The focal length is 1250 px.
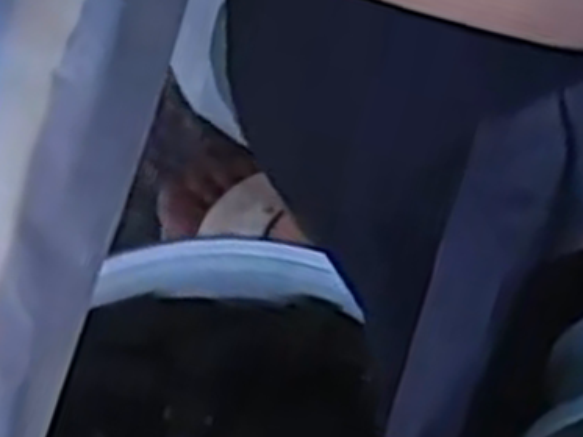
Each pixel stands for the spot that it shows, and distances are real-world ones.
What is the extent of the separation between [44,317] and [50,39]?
0.242 feet

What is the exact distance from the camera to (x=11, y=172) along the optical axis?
1.061ft

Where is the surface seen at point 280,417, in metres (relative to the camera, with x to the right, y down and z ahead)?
(-0.005, 0.087, 0.544)

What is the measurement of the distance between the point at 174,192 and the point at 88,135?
0.48 m

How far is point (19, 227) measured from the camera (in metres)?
0.32

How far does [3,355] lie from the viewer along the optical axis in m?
0.31

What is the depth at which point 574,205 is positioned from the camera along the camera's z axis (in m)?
0.24

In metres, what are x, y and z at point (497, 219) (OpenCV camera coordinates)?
(0.042, 0.000, 0.259)

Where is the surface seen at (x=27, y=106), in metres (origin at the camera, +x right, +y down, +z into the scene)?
(-0.069, -0.029, 0.329)

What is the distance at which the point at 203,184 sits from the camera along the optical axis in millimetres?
821

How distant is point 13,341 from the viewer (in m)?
0.32

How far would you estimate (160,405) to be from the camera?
539 millimetres

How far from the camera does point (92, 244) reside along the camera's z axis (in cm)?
34.4

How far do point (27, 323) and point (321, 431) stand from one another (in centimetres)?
24.4

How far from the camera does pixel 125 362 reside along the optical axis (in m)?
0.54

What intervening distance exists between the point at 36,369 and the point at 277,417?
0.757 ft
